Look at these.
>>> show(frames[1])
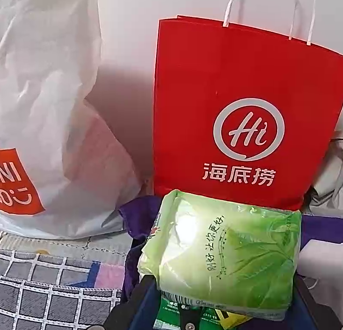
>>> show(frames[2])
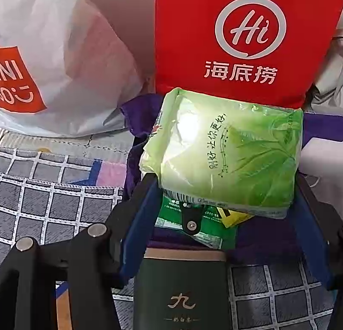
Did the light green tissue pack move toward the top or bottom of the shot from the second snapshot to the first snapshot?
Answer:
bottom
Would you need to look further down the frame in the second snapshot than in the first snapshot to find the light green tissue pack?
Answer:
no
